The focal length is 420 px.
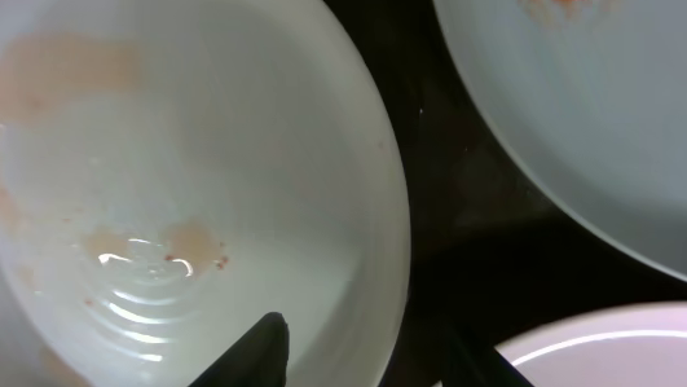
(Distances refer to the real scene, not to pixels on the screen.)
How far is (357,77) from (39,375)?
0.16 metres

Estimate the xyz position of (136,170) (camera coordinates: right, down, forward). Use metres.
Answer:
(-0.069, -0.008, 0.144)

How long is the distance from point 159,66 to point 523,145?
11.2 centimetres

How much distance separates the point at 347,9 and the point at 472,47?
40 mm

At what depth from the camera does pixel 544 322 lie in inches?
4.78

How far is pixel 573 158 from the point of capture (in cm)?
11.2

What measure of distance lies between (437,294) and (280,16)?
95mm

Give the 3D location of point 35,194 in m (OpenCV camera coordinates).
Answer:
(-0.110, 0.000, 0.153)

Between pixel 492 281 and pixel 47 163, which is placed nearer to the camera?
pixel 492 281

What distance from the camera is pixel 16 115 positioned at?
5.82 inches

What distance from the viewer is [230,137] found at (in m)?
0.13

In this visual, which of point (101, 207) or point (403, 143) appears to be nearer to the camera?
point (403, 143)

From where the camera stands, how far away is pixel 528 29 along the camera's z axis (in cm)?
10.9

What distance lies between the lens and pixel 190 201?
141mm

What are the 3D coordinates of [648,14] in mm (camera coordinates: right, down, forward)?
(78, -46, 102)

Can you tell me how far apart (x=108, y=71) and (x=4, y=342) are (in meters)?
0.11

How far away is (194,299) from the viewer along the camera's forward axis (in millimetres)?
146

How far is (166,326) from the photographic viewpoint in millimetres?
150

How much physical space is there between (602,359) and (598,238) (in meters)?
0.03

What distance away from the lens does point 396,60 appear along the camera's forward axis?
4.84 inches

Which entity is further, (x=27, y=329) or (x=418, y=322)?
(x=27, y=329)
